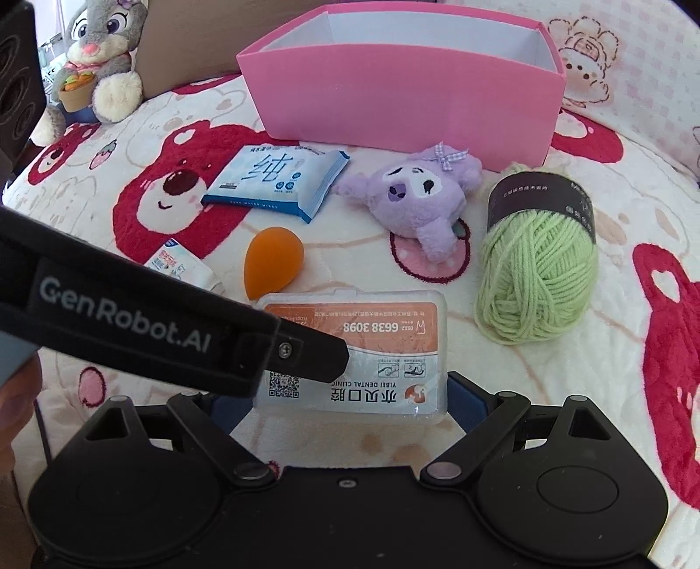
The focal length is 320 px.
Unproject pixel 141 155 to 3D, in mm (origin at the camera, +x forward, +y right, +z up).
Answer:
(382, -309, 222)

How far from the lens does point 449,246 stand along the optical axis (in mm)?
196

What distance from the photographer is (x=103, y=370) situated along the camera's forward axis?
0.21 metres

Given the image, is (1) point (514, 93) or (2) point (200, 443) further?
(1) point (514, 93)

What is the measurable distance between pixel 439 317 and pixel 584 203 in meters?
0.13

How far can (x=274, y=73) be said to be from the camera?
238 millimetres

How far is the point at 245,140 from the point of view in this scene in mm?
336

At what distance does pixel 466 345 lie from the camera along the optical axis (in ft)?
0.62

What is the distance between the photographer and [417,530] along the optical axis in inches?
1.64

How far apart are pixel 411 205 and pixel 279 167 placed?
134 mm

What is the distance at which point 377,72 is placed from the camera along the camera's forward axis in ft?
0.69

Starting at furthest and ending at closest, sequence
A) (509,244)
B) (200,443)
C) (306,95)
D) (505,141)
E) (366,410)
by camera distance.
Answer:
1. (306,95)
2. (505,141)
3. (509,244)
4. (366,410)
5. (200,443)

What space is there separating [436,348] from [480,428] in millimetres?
55

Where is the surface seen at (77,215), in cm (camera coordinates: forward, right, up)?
(34.1, -39.1, 12.8)

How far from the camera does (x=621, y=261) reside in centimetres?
19.3

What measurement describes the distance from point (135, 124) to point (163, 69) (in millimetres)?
133

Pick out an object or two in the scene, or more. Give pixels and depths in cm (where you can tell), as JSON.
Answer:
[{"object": "pink box", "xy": [407, 88], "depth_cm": 21.4}, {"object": "grey rabbit plush", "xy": [101, 57]}]

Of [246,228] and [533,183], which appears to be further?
[246,228]
